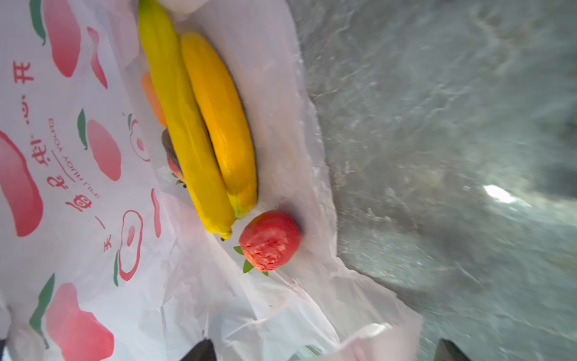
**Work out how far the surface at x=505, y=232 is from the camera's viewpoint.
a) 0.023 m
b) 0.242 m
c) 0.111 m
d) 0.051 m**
c) 0.111 m

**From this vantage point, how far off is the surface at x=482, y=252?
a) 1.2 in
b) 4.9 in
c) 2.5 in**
b) 4.9 in

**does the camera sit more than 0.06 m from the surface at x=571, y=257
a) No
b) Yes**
b) Yes

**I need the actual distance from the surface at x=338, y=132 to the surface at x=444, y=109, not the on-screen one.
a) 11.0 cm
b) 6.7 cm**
b) 6.7 cm

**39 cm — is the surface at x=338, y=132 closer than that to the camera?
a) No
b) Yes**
b) Yes

